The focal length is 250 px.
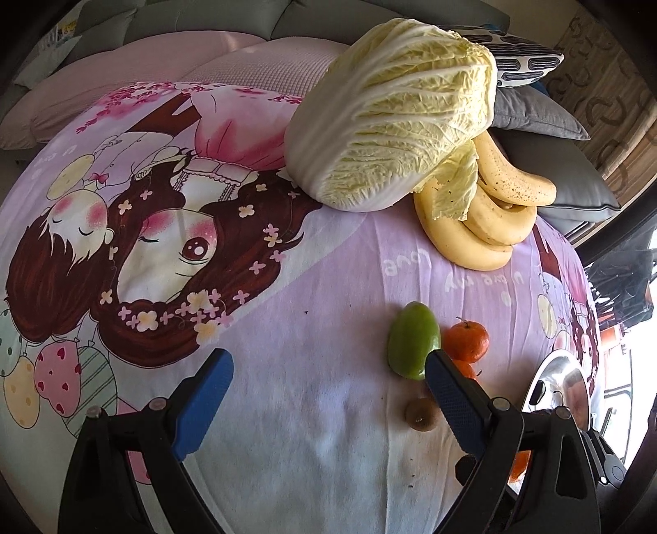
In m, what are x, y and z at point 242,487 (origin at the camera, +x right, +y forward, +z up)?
(-0.052, 0.109, -0.124)

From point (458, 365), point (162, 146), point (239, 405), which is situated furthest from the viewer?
point (162, 146)

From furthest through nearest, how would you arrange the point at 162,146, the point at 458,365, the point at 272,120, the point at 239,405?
1. the point at 272,120
2. the point at 162,146
3. the point at 458,365
4. the point at 239,405

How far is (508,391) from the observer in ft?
0.594

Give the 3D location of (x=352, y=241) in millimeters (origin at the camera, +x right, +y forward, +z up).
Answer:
(20, 197, 33)

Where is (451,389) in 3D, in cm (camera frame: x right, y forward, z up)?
(4.9, 8.4, -4.2)

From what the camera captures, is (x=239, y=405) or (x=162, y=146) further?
(x=162, y=146)

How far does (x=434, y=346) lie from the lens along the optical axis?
0.494 feet

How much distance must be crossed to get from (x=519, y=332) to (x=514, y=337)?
0.51 inches

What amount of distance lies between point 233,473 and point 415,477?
126mm

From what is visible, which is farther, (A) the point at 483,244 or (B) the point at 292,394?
(A) the point at 483,244

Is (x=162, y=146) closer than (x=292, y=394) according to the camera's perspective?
No

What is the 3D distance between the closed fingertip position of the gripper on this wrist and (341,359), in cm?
3.4

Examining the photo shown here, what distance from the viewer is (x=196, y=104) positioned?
231mm

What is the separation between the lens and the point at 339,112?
119mm

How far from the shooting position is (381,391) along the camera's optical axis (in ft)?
0.515

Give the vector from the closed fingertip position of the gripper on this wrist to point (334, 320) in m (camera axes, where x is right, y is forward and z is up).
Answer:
(0.005, 0.038, 0.009)

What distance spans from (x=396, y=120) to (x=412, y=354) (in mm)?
136

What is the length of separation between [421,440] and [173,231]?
240 millimetres

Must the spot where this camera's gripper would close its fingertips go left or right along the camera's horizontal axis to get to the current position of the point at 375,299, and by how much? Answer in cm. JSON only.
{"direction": "right", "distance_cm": 3.6}

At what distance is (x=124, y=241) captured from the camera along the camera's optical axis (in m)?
0.147

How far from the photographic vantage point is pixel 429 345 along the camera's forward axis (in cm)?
14.9

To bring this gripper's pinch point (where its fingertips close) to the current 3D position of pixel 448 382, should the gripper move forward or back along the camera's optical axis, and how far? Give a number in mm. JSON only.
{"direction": "back", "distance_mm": 42}

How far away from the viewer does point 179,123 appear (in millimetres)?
206

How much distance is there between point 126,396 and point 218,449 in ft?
0.228

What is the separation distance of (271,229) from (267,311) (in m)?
0.066

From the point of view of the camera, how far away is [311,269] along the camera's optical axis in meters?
0.179
